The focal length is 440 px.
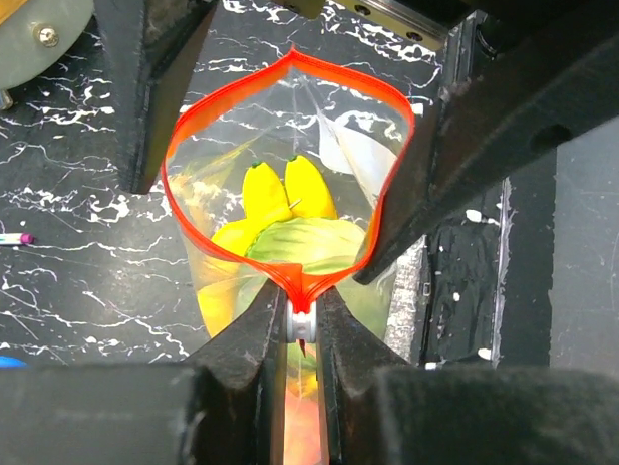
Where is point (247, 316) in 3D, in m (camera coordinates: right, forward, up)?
(-0.015, 0.108, -0.021)

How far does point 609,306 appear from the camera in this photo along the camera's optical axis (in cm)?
43.3

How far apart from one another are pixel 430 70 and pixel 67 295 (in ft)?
1.520

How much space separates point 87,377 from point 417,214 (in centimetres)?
11.1

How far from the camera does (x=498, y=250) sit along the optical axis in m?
0.447

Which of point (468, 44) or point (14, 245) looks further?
point (468, 44)

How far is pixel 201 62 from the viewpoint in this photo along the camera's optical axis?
1.653ft

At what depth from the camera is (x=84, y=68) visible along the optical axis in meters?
0.499

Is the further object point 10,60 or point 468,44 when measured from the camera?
point 468,44

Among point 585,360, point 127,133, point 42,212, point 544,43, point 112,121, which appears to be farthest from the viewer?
point 112,121

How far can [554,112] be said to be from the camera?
9.8 centimetres

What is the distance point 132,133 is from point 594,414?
12.3 centimetres

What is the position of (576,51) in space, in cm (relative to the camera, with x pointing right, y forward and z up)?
(5.4, 8.8, 3.7)

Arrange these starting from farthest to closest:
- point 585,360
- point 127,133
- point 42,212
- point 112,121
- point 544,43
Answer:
1. point 112,121
2. point 42,212
3. point 585,360
4. point 127,133
5. point 544,43

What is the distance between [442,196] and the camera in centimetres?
12.4

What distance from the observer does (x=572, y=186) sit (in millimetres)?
469

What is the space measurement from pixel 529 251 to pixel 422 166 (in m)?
0.363

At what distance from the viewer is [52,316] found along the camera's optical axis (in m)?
0.416

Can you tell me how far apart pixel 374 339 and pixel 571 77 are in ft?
0.224

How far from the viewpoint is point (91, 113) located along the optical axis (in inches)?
18.98

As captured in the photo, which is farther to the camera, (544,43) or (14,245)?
(14,245)

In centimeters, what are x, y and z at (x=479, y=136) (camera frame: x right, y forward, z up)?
(4.4, 11.3, 2.5)

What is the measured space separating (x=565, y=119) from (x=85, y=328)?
0.434 meters
